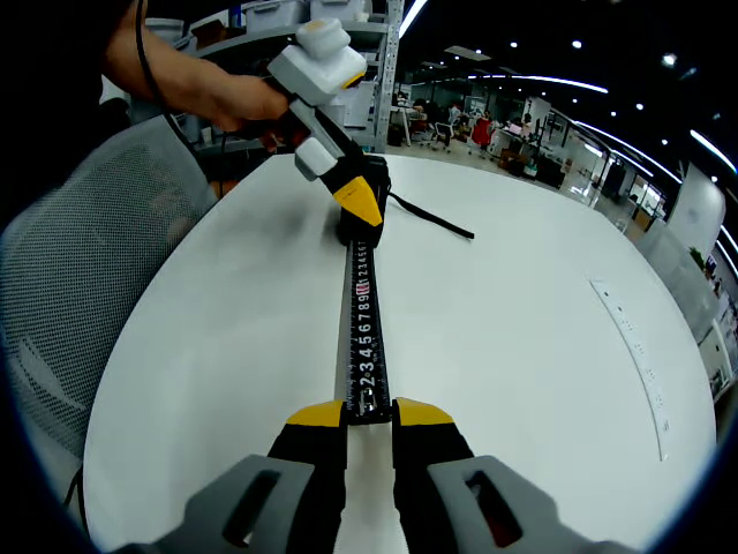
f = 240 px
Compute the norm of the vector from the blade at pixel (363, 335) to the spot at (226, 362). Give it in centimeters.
10.4 centimeters
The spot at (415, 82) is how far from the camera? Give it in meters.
3.849 meters
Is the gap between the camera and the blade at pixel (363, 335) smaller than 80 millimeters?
no
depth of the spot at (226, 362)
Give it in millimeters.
149 millimeters
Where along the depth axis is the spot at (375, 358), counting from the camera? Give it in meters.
0.143 meters
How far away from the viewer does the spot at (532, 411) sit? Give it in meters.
0.139 meters
